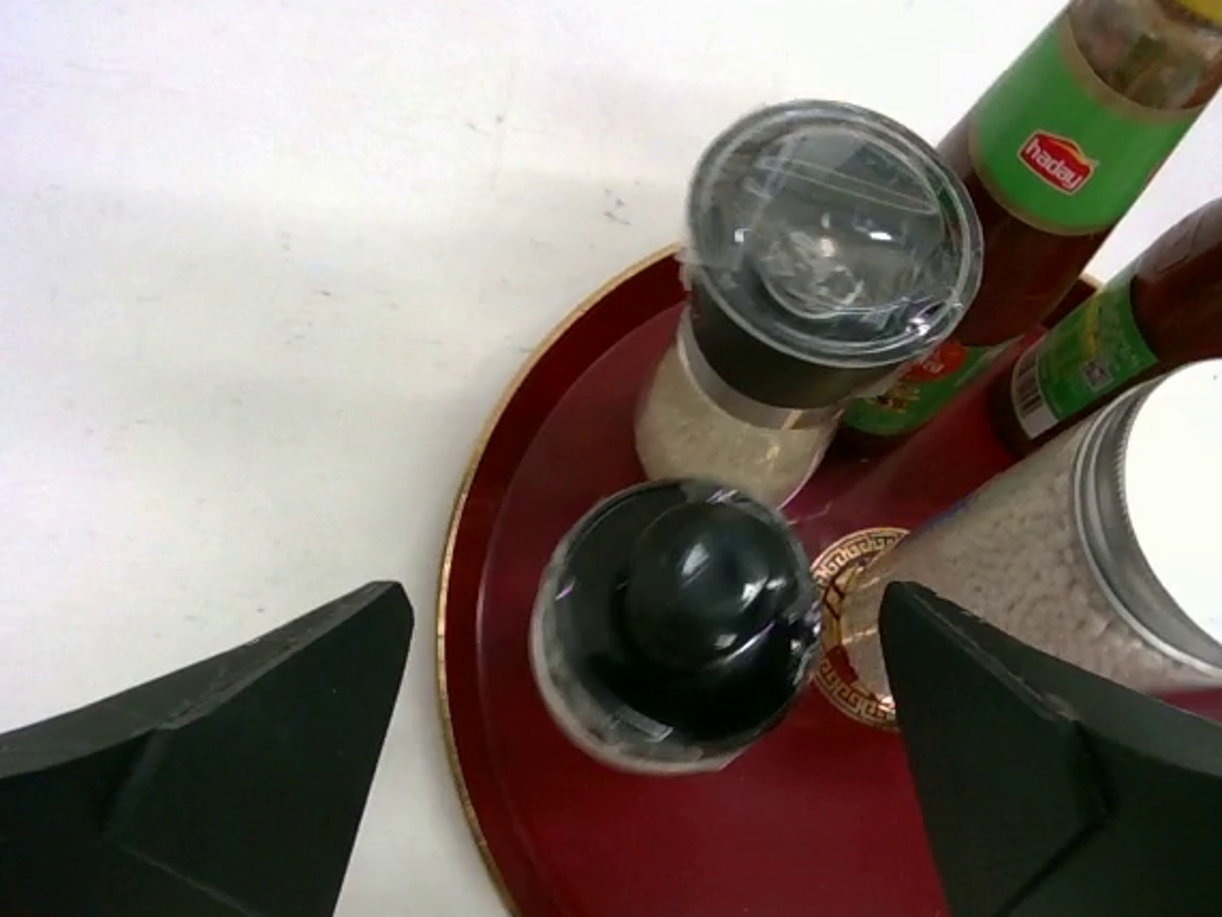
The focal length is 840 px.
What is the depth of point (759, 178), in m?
0.170
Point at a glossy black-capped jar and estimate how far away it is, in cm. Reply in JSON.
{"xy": [676, 616], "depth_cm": 13.6}
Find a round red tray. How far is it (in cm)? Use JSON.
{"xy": [772, 881], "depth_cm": 25.9}
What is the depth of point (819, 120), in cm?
17.7
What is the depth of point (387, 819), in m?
0.251
